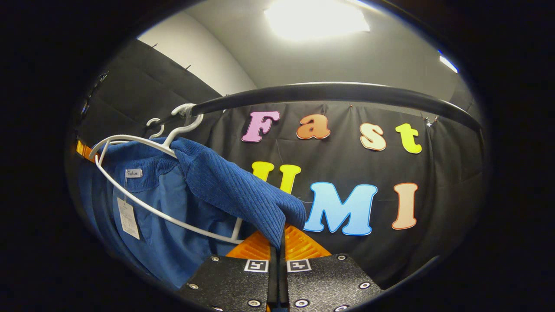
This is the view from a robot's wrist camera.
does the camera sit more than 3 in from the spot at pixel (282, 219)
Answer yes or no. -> Yes.
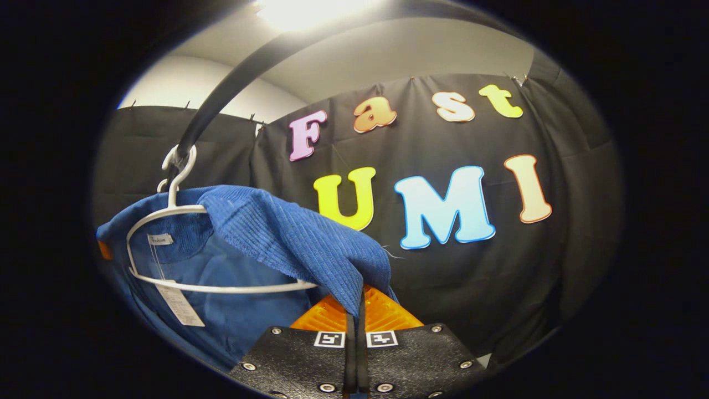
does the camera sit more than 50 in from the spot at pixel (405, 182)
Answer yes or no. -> No.
